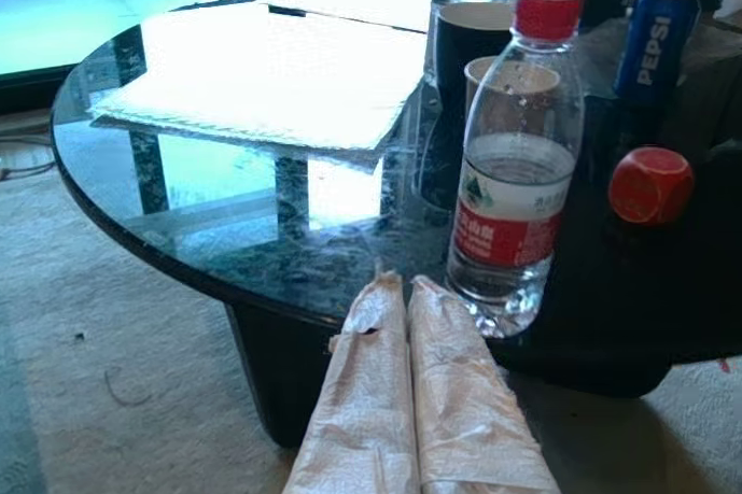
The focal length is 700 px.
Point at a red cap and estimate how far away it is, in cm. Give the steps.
Location: (549, 4)
Edge pixels: (515, 7), (578, 17)
Apparent size = √((578 - 515)² + (17 - 7)²) = 64 px
Real size ≈ 3.2 cm
Distance from the camera = focal length · real size / apparent size = 700 · 3.2 / 64 = 35.0 cm
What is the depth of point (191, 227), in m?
0.56
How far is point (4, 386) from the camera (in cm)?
102.0
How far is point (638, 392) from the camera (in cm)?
100.6
